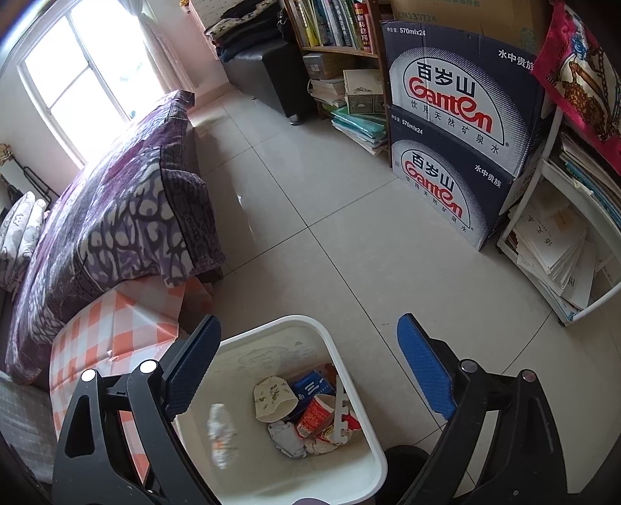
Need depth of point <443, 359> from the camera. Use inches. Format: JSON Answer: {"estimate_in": 2.9}
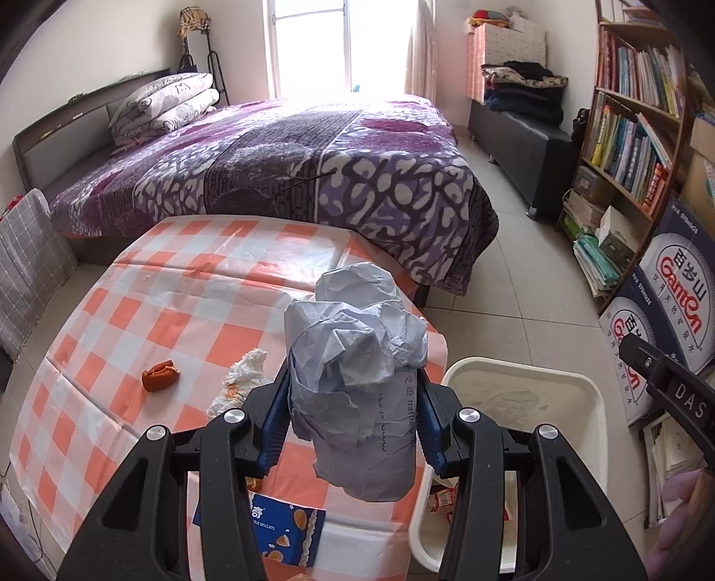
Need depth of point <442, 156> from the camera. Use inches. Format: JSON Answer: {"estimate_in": 18.1}
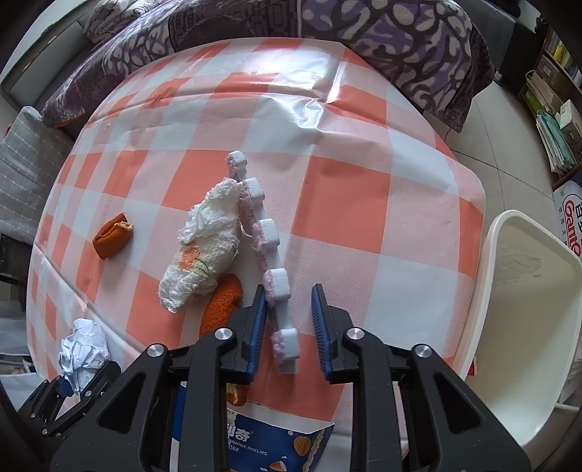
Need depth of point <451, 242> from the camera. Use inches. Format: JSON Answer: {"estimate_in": 4.8}
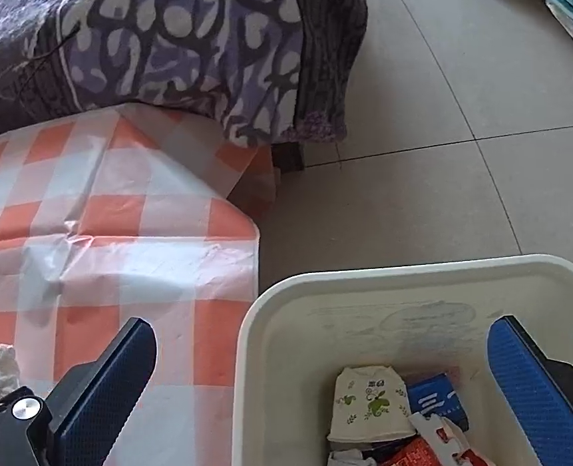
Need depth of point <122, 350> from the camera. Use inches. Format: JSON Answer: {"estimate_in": 3.8}
